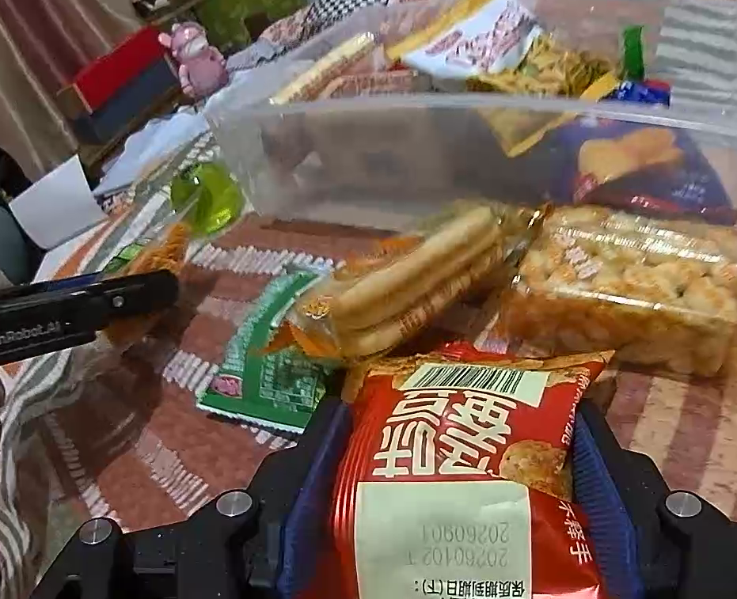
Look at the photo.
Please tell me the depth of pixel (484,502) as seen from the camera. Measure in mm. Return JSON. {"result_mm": 88}
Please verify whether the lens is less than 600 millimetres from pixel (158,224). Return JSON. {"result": true}
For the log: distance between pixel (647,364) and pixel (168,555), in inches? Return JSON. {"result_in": 5.4}
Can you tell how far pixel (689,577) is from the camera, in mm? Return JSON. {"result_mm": 51}
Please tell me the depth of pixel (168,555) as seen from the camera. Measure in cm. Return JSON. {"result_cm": 7.2}
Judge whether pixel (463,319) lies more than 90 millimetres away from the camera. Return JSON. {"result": true}
